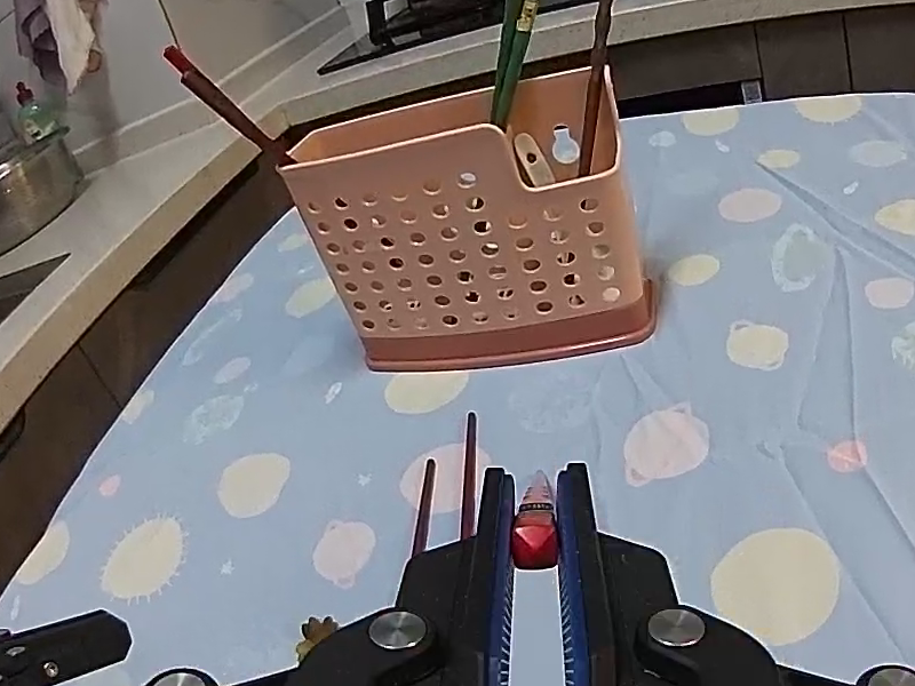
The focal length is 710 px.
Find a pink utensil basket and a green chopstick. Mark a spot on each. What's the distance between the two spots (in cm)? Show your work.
Pink utensil basket: at (454, 263), depth: about 38.7 cm
Green chopstick: at (511, 15), depth: about 35.8 cm
Difference across the image: about 13.6 cm
Depth difference = 38.7 - 35.8 = 2.9 cm
Distance = sqrt(difference across the image^2 + depth difference^2) = sqrt(13.6^2 + 2.9^2) = 13.9 cm
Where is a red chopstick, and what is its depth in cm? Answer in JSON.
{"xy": [193, 77], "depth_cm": 32.6}
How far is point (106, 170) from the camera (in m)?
1.036
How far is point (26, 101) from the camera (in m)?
0.981
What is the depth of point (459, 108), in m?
0.394
